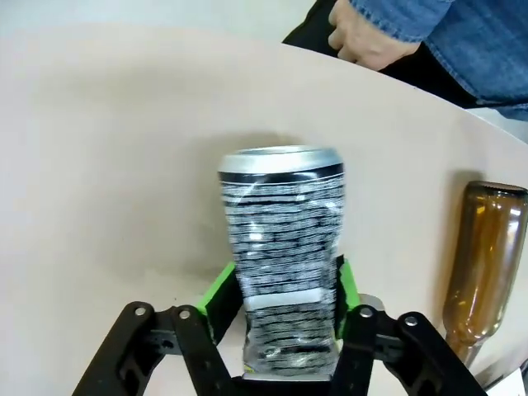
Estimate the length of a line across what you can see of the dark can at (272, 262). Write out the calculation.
True size ≈ 4.3 cm
Edges: (235, 264), (335, 260)
Size in pixels = √((335 − 235)² + (264 − 260)²) = 100 px
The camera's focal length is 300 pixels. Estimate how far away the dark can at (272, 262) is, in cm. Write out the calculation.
Distance from the camera = focal length × true size ÷ size in pixels = 300 × 4.3 ÷ 100 = 12.9 cm
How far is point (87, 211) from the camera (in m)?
0.126
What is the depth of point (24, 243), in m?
0.118
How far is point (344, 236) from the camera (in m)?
0.164
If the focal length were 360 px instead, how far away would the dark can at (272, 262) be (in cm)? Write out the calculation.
Distance from the camera = focal length × true size ÷ size in pixels = 360 × 4.3 ÷ 100 = 15.5 cm
